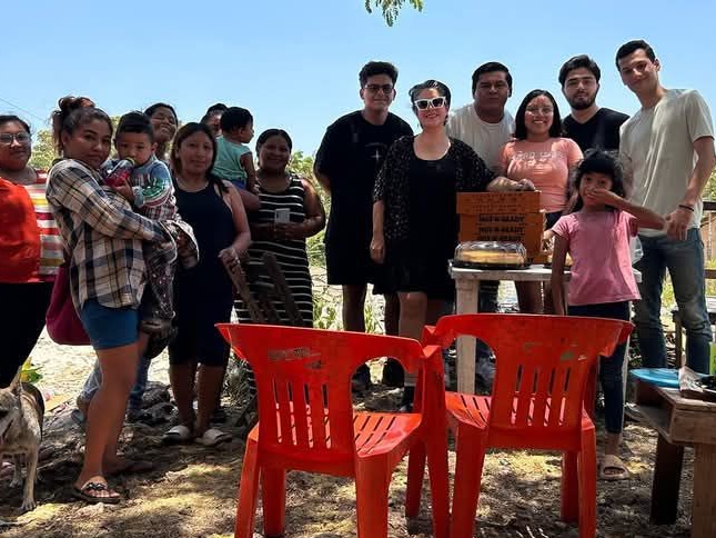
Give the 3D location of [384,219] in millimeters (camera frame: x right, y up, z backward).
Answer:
(178, 331, -4515)

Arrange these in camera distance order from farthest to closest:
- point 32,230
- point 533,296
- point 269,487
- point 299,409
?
point 533,296 → point 32,230 → point 269,487 → point 299,409

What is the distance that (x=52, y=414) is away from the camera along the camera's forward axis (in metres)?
5.22

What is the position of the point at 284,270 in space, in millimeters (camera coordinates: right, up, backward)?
(-518, -12, -4755)

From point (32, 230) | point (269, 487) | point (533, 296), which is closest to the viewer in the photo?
point (269, 487)

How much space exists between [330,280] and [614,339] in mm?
2928

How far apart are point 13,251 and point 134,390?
164 cm

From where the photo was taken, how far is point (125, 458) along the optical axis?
402cm

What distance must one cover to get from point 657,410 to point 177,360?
9.01ft

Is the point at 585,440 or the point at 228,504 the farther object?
the point at 228,504

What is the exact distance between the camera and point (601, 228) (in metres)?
3.72

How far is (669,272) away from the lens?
421 cm

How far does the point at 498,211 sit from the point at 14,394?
287 centimetres

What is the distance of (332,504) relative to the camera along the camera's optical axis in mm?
3424

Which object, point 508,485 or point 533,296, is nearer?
point 508,485

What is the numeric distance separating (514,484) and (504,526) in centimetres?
59

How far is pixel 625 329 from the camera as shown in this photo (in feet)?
8.97

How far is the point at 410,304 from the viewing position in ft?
14.5

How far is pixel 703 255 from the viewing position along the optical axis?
4.21 metres

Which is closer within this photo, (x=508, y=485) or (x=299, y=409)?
(x=299, y=409)

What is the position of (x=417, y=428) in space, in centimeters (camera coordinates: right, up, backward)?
(24, -63, -267)

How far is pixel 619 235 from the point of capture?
3.72 m

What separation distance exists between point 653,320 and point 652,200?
755mm
